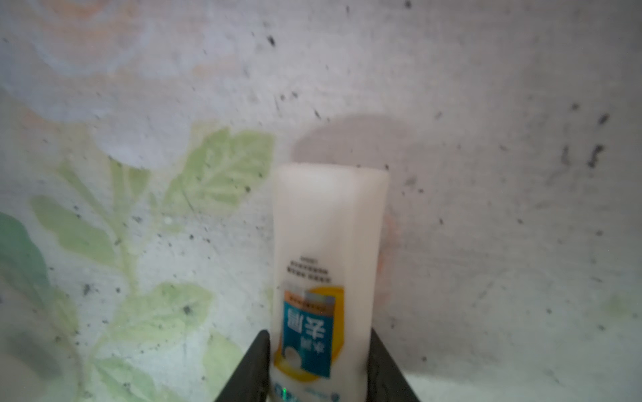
[INFO] line length the blue label at (308, 335) to the surface at (203, 220) (centimeters): 6.6
[INFO] line length the surface at (179, 262) to the surface at (528, 73) (centimeters): 16.0
[INFO] line length the surface at (407, 139) to the surface at (176, 127) (centimeters): 9.7
[INFO] line length the surface at (385, 340) to the surface at (56, 230) (centimeters): 16.6
